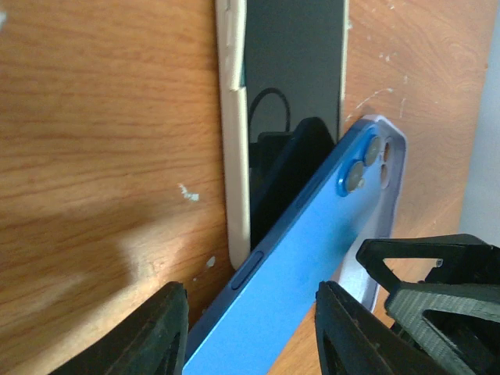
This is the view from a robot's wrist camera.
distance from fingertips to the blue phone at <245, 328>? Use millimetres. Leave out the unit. 33
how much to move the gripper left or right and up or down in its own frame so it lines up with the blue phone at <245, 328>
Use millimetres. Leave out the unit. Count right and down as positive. -2, 29
